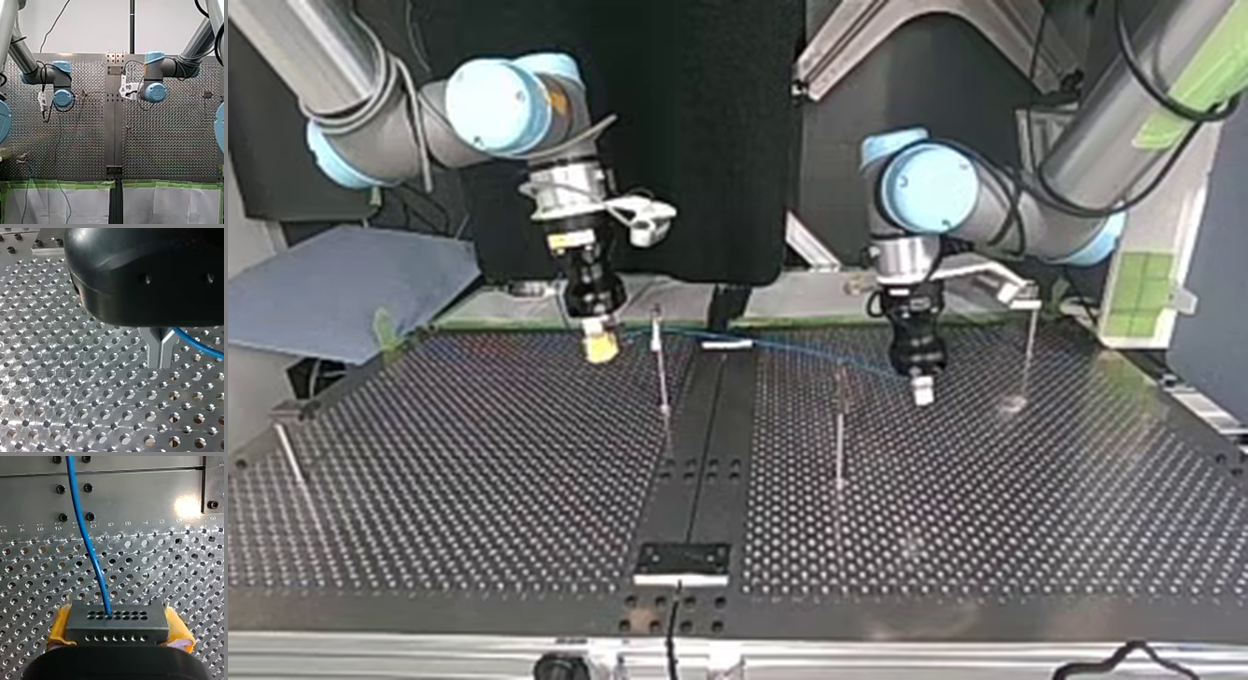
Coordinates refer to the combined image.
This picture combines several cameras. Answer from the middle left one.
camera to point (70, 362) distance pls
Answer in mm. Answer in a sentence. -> From the look of it, point (70, 362) is 289 mm from the camera.
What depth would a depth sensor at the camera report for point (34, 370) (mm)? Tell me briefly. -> The distance between the lens and point (34, 370) is 292 mm.
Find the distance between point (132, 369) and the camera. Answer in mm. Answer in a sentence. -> Relative to the camera, point (132, 369) sits at a depth of 271 mm.
